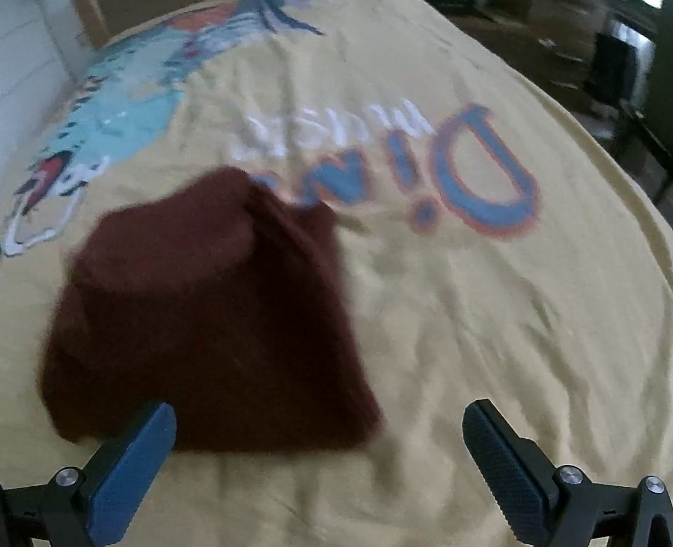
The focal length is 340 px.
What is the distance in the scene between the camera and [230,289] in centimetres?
26.2

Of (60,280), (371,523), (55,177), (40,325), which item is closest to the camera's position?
(371,523)

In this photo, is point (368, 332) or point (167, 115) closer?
point (368, 332)

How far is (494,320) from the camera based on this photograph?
0.842 feet

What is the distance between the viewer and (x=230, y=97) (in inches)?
21.84

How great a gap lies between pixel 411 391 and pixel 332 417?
0.204ft

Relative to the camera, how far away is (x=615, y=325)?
0.773 feet

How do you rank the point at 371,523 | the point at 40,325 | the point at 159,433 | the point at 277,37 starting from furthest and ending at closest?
the point at 277,37 > the point at 40,325 > the point at 371,523 > the point at 159,433

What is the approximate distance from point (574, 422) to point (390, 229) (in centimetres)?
23.4

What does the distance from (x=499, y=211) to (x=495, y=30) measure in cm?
138.1

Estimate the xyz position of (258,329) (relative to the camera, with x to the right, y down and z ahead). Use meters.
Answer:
(-0.058, 0.041, 0.250)

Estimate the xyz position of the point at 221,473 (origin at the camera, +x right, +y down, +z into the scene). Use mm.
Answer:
(-85, 147, 215)

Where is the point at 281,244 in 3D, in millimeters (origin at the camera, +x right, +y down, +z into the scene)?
(-43, -23, 273)

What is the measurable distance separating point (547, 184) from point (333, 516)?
40.0 cm

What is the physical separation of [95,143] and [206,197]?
1.791 ft

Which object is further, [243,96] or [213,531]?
[243,96]

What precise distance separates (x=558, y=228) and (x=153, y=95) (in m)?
0.868

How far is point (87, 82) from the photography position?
91.3cm

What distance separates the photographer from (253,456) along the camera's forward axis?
0.220 meters

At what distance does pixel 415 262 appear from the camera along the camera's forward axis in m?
0.297

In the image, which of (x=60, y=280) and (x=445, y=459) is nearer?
(x=445, y=459)

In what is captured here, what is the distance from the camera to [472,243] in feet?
0.987

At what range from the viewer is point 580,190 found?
0.337 metres
